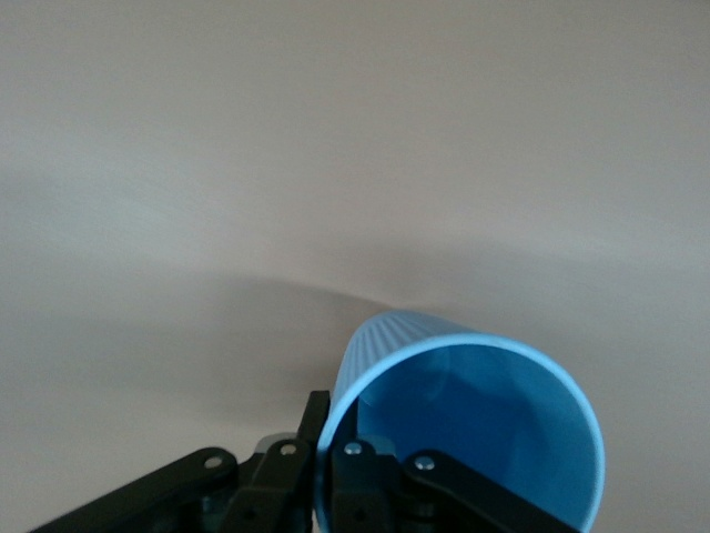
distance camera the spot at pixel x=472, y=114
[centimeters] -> Approx. 23.0 centimeters.
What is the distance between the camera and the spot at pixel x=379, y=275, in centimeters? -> Approx. 22.9 centimeters.
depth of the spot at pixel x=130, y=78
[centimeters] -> Approx. 21.3 centimeters.
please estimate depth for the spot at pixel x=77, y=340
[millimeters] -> Approx. 217 millimeters.
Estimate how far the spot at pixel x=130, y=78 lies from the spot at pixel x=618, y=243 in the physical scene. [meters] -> Approx. 0.275 meters.
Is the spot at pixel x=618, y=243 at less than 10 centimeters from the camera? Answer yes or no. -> No.
